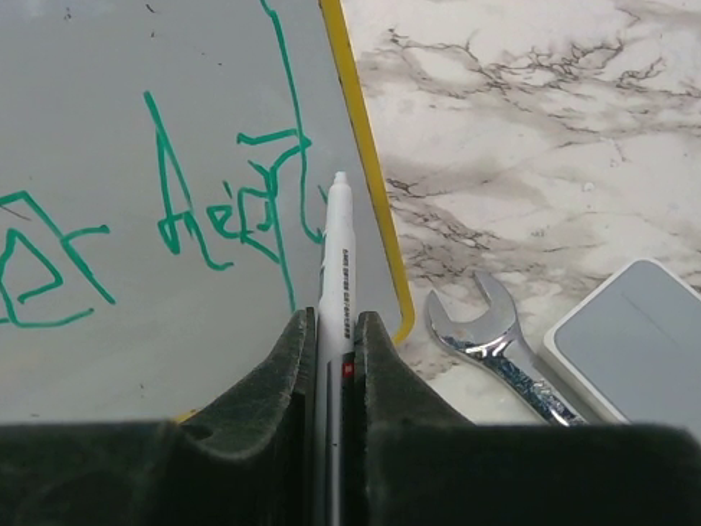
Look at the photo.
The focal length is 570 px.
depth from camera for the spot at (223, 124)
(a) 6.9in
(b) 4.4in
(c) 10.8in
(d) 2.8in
(a) 6.9in
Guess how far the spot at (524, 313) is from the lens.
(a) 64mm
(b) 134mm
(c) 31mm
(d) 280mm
(d) 280mm
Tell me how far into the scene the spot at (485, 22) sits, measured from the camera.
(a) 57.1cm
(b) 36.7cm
(b) 36.7cm
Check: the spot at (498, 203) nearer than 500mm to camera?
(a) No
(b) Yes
(b) Yes
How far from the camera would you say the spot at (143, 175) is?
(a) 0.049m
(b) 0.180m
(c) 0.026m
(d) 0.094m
(b) 0.180m
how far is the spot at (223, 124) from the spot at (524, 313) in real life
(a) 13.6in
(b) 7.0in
(b) 7.0in
